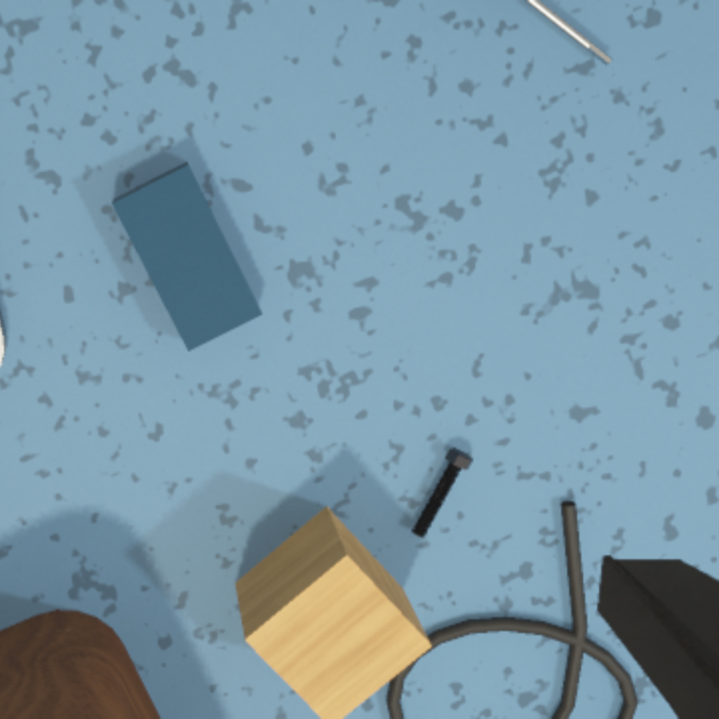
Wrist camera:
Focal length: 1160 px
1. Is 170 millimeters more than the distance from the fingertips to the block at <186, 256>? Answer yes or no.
No
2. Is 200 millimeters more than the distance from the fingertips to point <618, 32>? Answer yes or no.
No
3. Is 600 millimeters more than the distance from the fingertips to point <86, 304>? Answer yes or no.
Yes
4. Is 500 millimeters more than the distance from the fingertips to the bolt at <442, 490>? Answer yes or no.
Yes
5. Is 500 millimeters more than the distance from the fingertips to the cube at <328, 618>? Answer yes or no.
Yes
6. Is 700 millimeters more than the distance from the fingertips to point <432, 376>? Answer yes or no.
Yes
